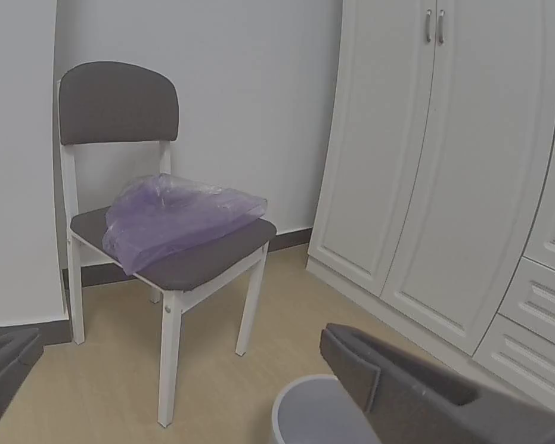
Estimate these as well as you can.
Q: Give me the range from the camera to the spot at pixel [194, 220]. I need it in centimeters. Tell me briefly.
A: Seen from the camera, the spot at pixel [194, 220] lies at a depth of 60.3 centimeters.
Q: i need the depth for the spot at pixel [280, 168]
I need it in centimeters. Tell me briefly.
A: Relative to the camera, the spot at pixel [280, 168] sits at a depth of 144.3 centimeters.
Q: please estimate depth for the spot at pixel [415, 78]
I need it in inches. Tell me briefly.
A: The depth of the spot at pixel [415, 78] is 39.0 inches.
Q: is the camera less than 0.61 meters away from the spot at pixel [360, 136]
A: no
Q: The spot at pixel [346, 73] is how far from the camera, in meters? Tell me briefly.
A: In this image, the depth of the spot at pixel [346, 73] is roughly 1.187 meters.
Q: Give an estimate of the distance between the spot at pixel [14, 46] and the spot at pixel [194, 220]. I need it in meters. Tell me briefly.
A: The distance from the spot at pixel [14, 46] to the spot at pixel [194, 220] is 0.554 meters.
